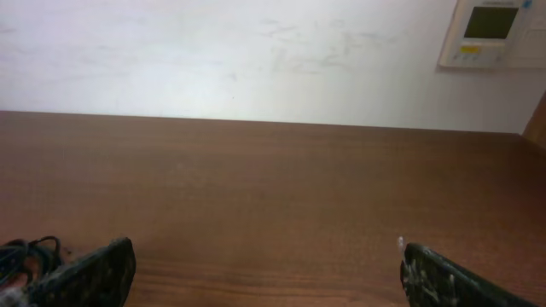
Question: which of point column 206, row 262 and point column 485, row 153 does the camera see from farther away
Answer: That's point column 485, row 153.

Question: How far is point column 217, row 83 from where the picture was taken, in centimeters?
Answer: Close to 59.1 cm.

Question: If I'm looking through this camera, how far away is point column 293, row 55, in centimeters?
Answer: Close to 56.0 cm.

Question: How far is point column 19, row 117 from where the picture was taken, in centimeters?
Answer: The camera is 60.6 cm from point column 19, row 117.

Question: Please report the distance between the lens and point column 188, row 124. (in centimeters)
Answer: That's 60.3 cm.

Question: i need the depth for point column 153, row 42
(in centimeters)
Answer: The depth is 55.3 cm.

